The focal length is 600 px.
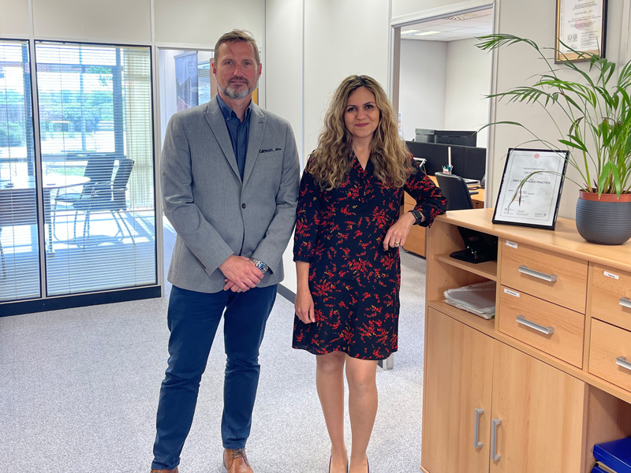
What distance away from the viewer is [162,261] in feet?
15.0

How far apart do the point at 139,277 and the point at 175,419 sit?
8.57ft

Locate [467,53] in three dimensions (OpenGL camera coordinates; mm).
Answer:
(2384, 2879, -9469)

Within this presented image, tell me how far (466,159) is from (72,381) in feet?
13.6

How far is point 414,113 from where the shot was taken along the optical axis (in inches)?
388

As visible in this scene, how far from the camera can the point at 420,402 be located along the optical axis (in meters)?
2.92

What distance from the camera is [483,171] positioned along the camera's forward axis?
573 cm

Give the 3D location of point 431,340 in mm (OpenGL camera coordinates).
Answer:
(428, -385, -2236)

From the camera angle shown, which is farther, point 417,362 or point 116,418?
point 417,362

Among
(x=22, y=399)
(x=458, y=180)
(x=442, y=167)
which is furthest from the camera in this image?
(x=442, y=167)

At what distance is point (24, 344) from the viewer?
3.63 m

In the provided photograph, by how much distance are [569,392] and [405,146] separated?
933mm

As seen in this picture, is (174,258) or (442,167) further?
(442,167)

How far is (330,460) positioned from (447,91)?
28.2 ft

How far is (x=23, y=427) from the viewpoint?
104 inches

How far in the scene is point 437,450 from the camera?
2.26 meters

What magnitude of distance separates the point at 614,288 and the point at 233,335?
1.29m

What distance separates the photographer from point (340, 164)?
1949 millimetres

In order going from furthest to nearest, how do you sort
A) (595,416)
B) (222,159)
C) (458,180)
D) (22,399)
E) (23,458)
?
(458,180) > (22,399) > (23,458) > (222,159) > (595,416)

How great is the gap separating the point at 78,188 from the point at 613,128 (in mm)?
3633

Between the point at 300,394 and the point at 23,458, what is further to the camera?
the point at 300,394

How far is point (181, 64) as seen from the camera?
804cm

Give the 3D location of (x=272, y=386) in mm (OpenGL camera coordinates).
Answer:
(-219, -766, -3074)
